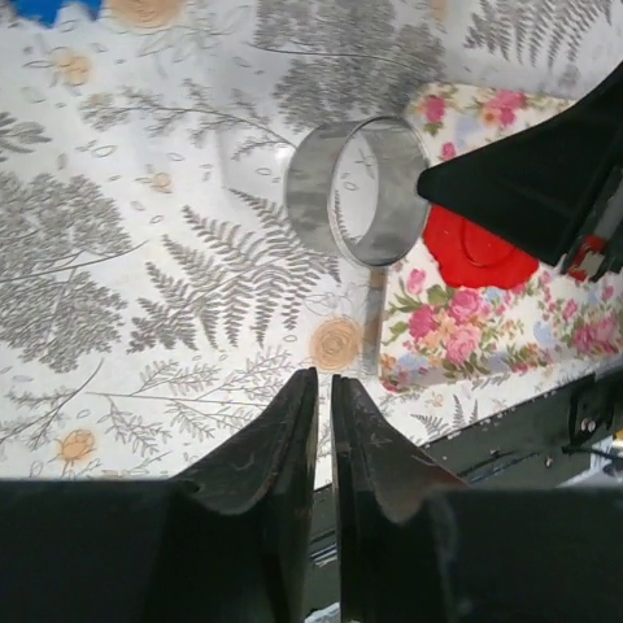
Horizontally, the round red wrapper seen at (480, 262) is offset from the gripper to the right.
The fingertips would draw level with the round red wrapper seen at (480, 262) after a forward move of twenty-two centimetres.
